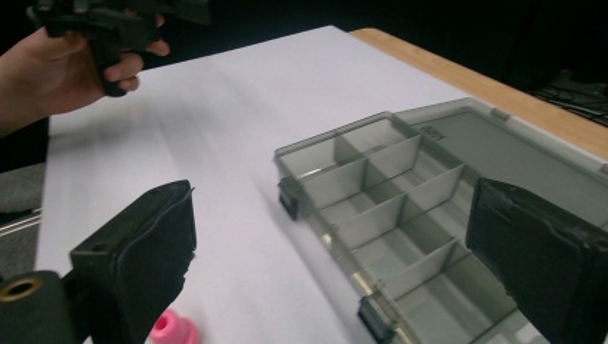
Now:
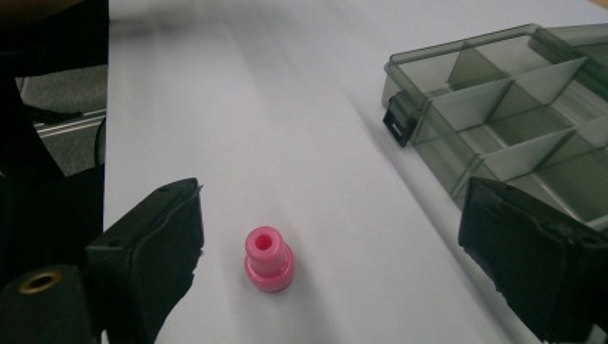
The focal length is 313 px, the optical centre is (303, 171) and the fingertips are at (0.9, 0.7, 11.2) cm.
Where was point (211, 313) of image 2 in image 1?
out of view
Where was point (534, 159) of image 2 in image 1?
[380, 224]
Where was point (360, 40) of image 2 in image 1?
[267, 131]
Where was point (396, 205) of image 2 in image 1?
[288, 272]
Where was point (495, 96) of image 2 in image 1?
[358, 172]
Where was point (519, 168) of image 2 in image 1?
[370, 233]
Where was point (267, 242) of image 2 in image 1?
[165, 323]
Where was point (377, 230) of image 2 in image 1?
[272, 295]
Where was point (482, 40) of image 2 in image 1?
[347, 129]
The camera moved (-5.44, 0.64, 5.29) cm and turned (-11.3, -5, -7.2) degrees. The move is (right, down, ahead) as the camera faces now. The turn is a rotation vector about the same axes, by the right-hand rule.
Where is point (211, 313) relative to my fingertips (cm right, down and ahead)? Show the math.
Match in image 1: out of view, so can't triangulate
Depth by eye ~ 15.8 cm
Right of the camera = (x - centre x) * depth / focal length = (211 - 303) * 15.8 / 313 = -4.6 cm
Down from the camera = (y - centre y) * depth / focal length = (313 - 171) * 15.8 / 313 = 7.2 cm
From the fingertips = (right, down, depth) - fingertips = (-4.6, 7.2, 15.8) - (0.9, 0.7, 11.2) = (-5.5, 6.5, 4.6) cm
If I closed now, would that point be between the fingertips? no
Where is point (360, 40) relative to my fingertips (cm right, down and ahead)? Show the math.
Match in image 1: (267, 131)
Lens distortion: small
Without the rotation = (267, 131) rotated by (11.3, 5, 7.2) degrees = (303, 64)
Parallax in x = 303 - 360 = -57 px
Pixels from centre = 303 - 303 = 0 px
Depth = (focal length * move right - pixels from centre * move ahead) / parallax = (313 * (-5.44) - 0 * 5.29) / (-57) = (-1702.72 - 0) / (-57) = -1702.72 / (-57) = 29.9 cm
Right of the camera = (x - centre x) * depth / focal length = (360 - 303) * 29.9 / 313 = 5.4 cm
Down from the camera = (y - centre y) * depth / focal length = (40 - 171) * 29.9 / 313 = -12.5 cm
From the fingertips = (right, down, depth) - fingertips = (5.4, -12.5, 29.9) - (0.9, 0.7, 11.2) = (4.5, -13.2, 18.7) cm
If I closed now, would that point be between the fingertips? no
